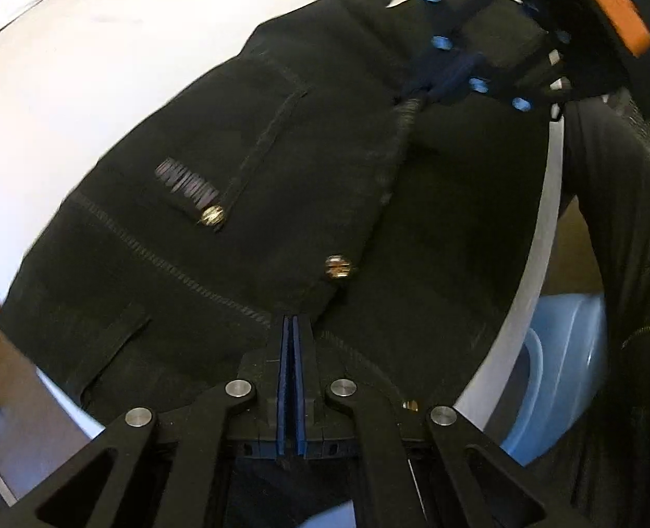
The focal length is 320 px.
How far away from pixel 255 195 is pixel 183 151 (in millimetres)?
51

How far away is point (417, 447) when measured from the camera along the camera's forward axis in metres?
0.067

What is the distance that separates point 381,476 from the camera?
5.1 centimetres

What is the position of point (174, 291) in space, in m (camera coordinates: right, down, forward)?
(-0.071, 0.014, 0.142)

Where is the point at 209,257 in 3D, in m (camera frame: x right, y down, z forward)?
(-0.055, -0.003, 0.149)

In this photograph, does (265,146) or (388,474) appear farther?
(265,146)

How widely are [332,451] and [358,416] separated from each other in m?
0.011

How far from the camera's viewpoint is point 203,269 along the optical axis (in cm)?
14.7

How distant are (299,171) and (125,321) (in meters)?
0.119

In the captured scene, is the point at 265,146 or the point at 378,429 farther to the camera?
the point at 265,146

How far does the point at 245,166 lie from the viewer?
16.3 cm

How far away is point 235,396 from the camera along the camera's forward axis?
0.238 ft

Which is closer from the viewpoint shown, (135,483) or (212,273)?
(135,483)

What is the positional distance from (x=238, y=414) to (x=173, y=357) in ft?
0.257

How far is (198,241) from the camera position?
5.89 inches

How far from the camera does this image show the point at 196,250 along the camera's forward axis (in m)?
0.148

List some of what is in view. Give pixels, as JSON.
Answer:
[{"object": "brass button", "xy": [337, 266]}, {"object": "smooth white sheet", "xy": [101, 62]}]

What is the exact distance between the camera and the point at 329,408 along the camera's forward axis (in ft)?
0.250
